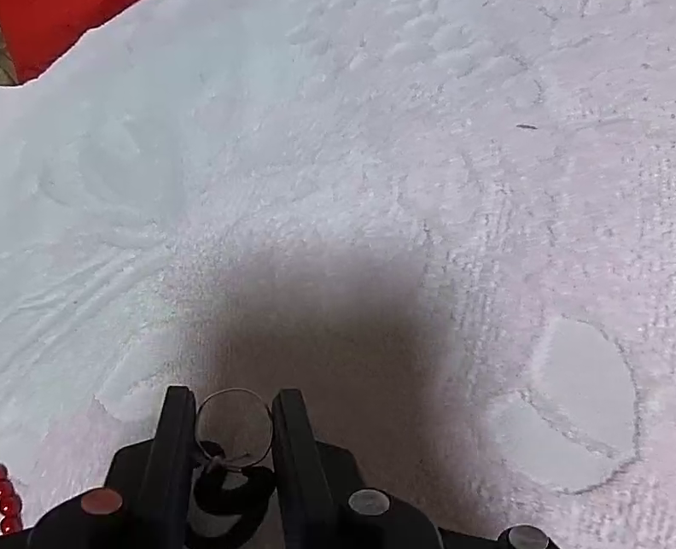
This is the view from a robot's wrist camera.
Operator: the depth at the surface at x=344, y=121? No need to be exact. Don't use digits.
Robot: Twenty-two centimetres.
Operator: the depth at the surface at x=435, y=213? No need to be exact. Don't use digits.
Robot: Eighteen centimetres.
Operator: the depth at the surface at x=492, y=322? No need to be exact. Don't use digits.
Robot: Fifteen centimetres.
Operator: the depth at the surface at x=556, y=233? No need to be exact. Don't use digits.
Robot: Sixteen centimetres.
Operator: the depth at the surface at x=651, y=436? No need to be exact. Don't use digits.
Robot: Twelve centimetres.
